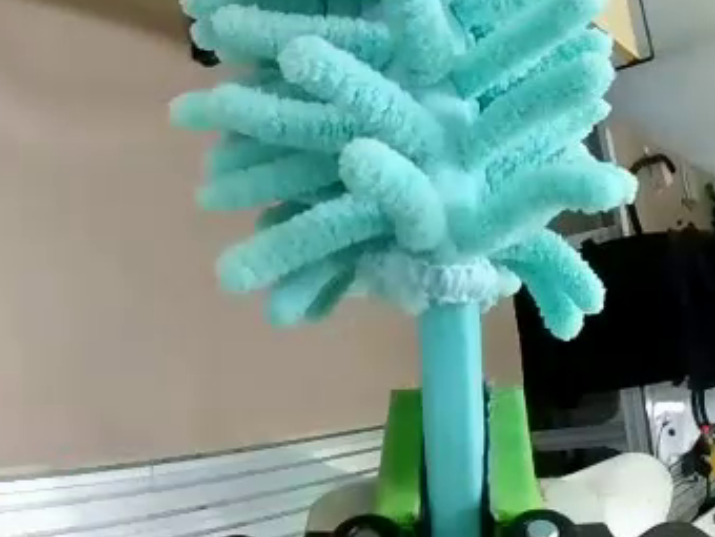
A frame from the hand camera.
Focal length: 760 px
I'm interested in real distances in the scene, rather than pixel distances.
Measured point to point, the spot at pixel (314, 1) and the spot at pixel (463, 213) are 3.8cm apart.
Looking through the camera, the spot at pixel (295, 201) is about 11.6cm away.
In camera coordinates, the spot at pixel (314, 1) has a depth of 10.7cm.
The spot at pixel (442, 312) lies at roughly 11.3cm from the camera.
